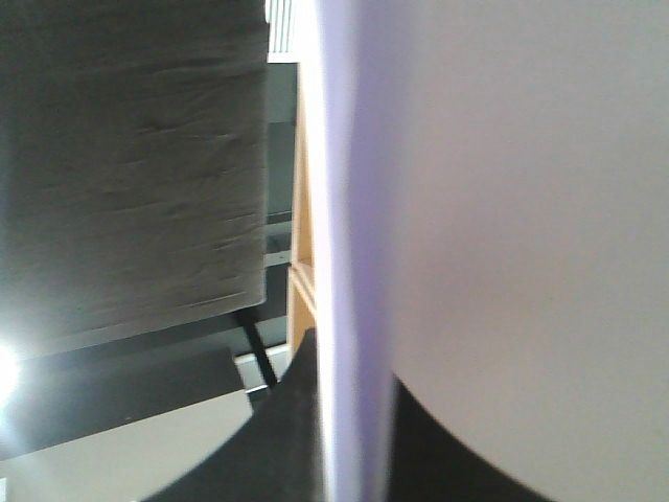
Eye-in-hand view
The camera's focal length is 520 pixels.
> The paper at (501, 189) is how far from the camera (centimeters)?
24.9
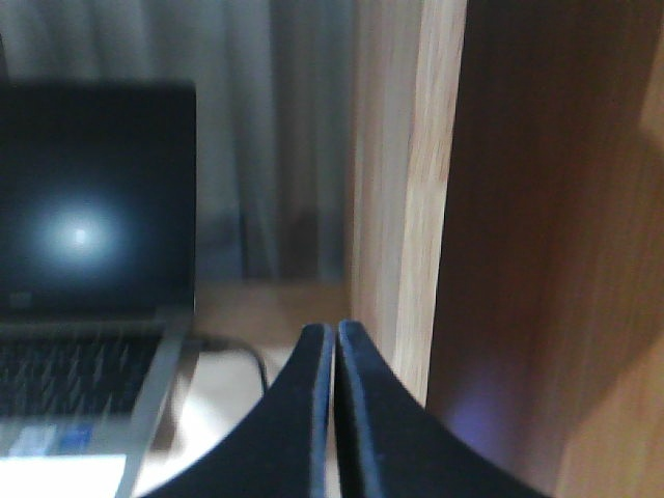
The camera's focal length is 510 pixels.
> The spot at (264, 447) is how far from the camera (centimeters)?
7.0
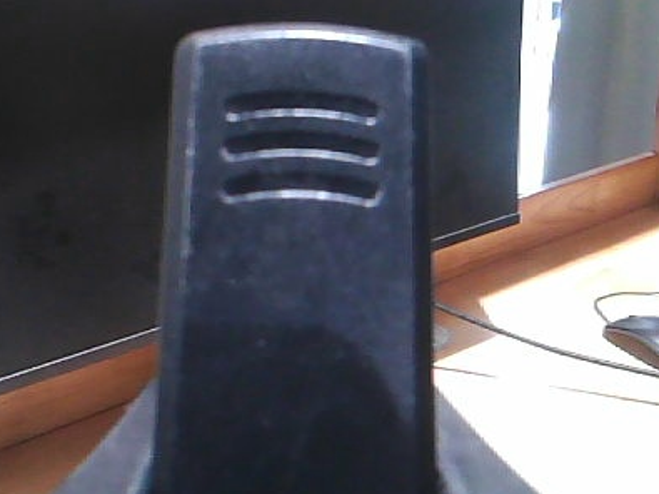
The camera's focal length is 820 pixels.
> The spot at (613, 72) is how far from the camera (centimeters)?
160.6
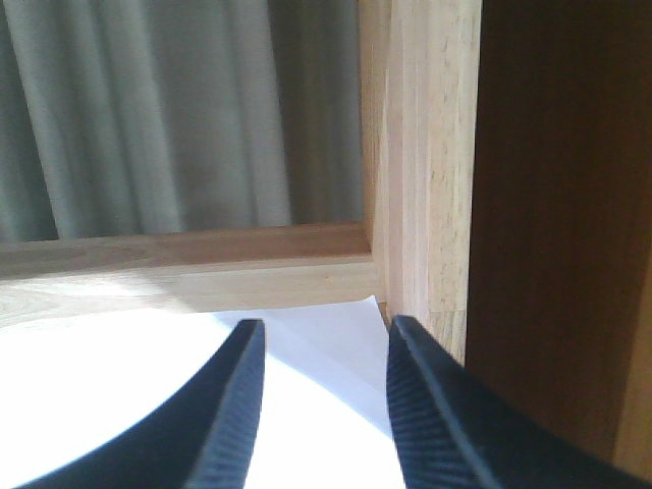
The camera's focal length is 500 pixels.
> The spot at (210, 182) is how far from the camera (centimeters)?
61.0
